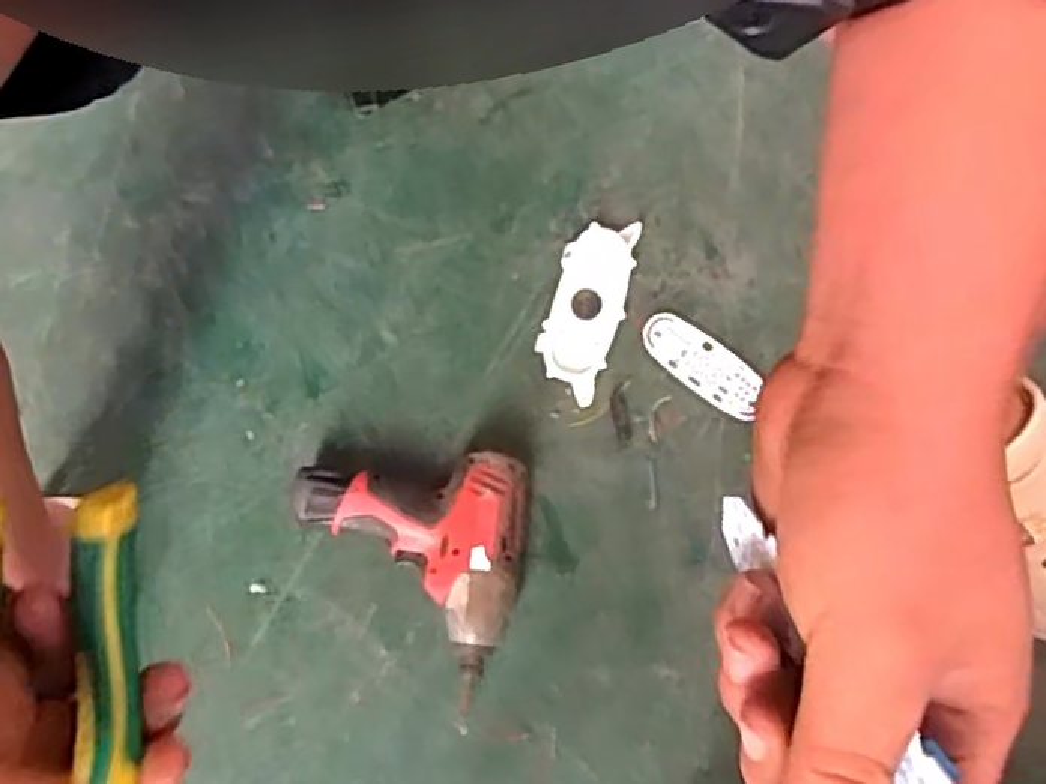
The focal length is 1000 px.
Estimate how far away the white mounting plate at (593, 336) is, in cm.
80.4
